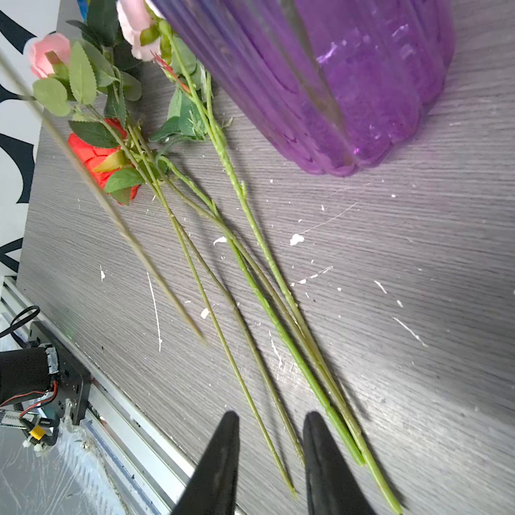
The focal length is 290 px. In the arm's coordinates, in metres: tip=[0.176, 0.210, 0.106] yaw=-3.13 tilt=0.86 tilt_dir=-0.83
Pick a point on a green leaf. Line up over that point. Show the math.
Green leaf: pixel (49, 90)
Spot straight below the gripper: (369, 368)
Error right in the picture ≈ -0.296 m
Error up in the picture ≈ 0.248 m
Picture right, in the arm's axes = (cos(yaw), sin(yaw)) = (cos(-3.13), sin(-3.13)) = (-1.000, -0.012)
Picture up, in the arm's axes = (-sin(yaw), cos(yaw)) = (0.012, -1.000)
Move = error right · picture right + error up · picture up = -0.296 · (-1.000, -0.012) + 0.248 · (0.012, -1.000) = (0.299, -0.244) m
Goal = tip + move = (0.176, 0.210) + (0.299, -0.244) = (0.475, -0.034) m
Length of the move = √(0.299² + (-0.244)²) = 0.386 m
Lined up before the move (within 0.02 m)? 0.386 ≥ 0.02, so no
